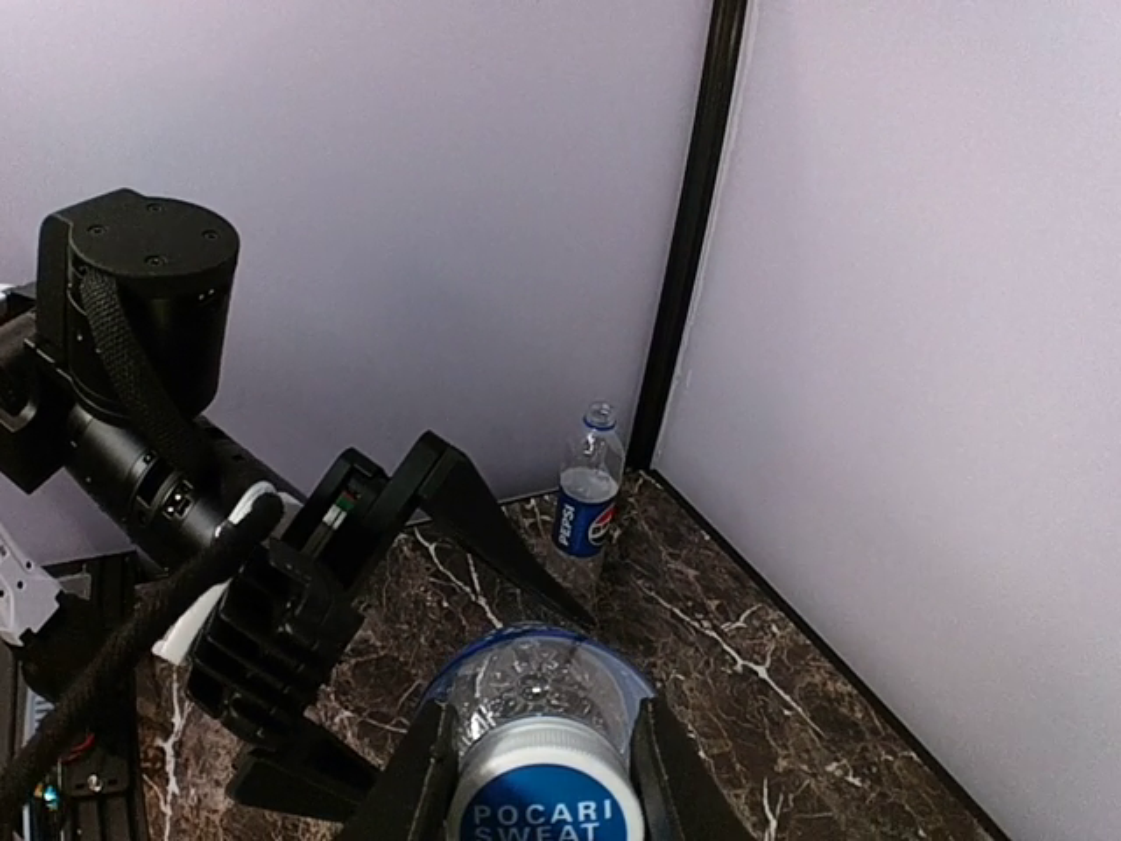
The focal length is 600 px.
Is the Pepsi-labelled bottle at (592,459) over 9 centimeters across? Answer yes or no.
No
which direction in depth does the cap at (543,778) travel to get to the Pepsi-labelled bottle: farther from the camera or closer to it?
Farther
